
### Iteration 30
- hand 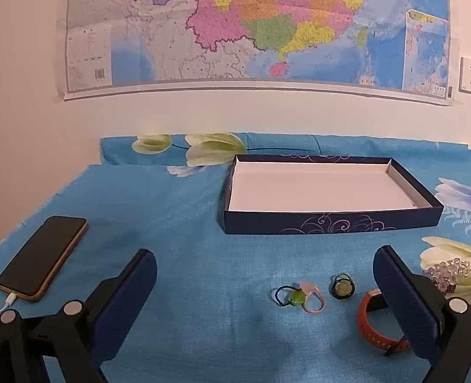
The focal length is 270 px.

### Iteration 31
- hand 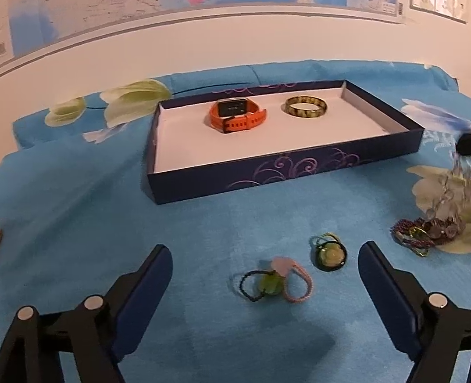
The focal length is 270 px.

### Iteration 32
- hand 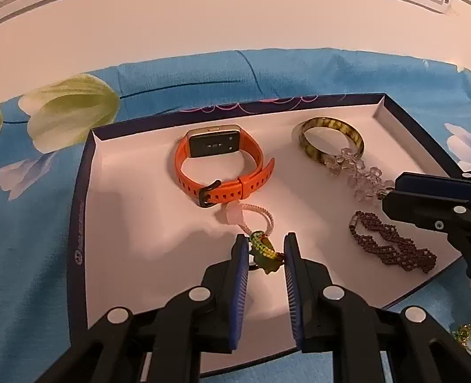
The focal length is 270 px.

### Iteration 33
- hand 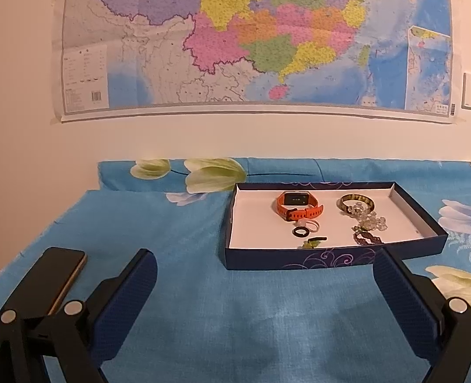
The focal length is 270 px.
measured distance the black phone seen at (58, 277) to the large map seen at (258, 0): 21.4 inches
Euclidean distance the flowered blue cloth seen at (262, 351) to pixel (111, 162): 19.6 inches
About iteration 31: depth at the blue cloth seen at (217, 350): 5.2 inches
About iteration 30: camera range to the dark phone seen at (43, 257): 10.0 inches
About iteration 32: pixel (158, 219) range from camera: 7.0 inches
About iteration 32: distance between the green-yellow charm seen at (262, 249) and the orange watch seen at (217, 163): 4.4 inches
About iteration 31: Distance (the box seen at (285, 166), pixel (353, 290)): 4.9 inches
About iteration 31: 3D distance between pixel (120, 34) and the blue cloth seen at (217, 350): 17.6 inches
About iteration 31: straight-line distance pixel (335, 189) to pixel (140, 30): 15.1 inches
